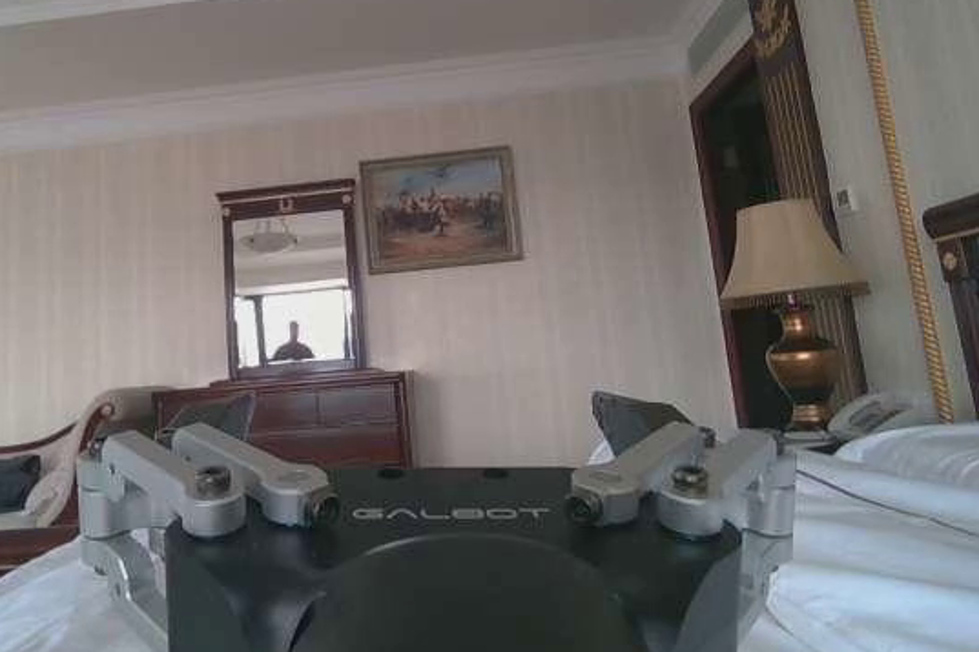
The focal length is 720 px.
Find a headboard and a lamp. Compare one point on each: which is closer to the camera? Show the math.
Headboard: pixel (952, 223), depth ≈ 173.5 cm
Lamp: pixel (790, 263), depth ≈ 218.4 cm
Comparison: 173.5 < 218.4
Closer: headboard
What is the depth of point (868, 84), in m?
2.14
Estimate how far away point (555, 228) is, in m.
3.66
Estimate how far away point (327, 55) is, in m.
3.61
